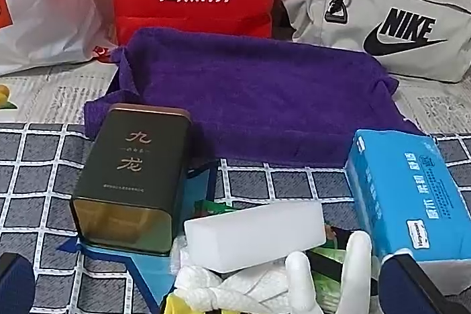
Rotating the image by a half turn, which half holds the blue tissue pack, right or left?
left

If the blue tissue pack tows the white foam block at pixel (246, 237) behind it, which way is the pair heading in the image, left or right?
right

